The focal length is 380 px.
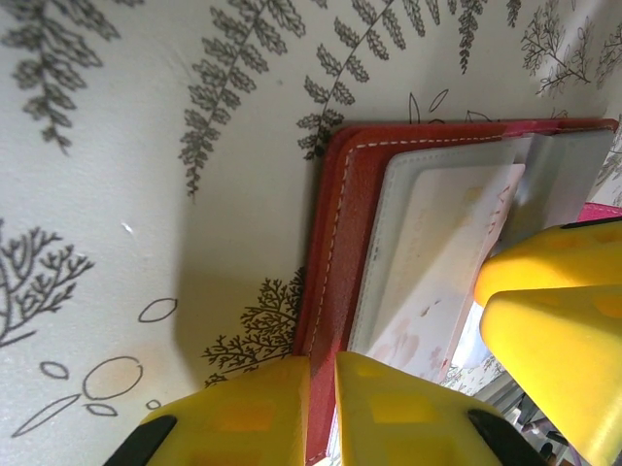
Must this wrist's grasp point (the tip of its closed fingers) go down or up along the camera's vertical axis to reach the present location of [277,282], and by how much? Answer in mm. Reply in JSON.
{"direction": "up", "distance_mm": 24}

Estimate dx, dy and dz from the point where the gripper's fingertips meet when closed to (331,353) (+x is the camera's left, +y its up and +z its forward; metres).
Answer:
(-0.003, 0.004, 0.001)

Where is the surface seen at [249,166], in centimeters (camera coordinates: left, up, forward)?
(1.1, 1.1, 6.2)

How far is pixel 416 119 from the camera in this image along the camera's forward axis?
0.084 m

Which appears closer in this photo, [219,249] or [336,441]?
[219,249]

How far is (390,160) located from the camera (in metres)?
0.075

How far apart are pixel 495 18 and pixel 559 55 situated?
0.042 meters

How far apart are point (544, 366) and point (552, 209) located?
7.3 cm

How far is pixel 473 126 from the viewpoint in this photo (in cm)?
9.0

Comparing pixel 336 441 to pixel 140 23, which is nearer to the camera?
pixel 140 23

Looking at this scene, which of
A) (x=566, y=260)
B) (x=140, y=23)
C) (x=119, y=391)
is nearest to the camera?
(x=140, y=23)

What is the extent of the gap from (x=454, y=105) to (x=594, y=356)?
6.4 cm

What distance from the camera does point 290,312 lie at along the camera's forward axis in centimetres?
8.5

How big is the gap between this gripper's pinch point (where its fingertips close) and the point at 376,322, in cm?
1.9

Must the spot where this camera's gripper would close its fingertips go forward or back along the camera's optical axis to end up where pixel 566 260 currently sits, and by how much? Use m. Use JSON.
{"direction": "forward", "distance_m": 0.020}

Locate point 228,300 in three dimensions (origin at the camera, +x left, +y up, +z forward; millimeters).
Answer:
(16, -13, 72)

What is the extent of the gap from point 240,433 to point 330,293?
3.4 cm

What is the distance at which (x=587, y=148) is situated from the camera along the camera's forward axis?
0.136 meters

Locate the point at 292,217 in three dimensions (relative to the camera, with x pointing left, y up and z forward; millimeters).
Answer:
(4, 3, 73)

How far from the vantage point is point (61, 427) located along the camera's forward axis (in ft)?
0.200

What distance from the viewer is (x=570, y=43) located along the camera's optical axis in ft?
0.371

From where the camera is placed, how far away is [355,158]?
0.228 ft

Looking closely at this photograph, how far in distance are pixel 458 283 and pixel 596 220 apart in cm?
5.5

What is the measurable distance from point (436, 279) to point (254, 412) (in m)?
0.064

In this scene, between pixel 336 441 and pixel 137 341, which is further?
pixel 336 441

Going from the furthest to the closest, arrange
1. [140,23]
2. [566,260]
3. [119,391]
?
1. [566,260]
2. [119,391]
3. [140,23]

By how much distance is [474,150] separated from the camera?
92 millimetres
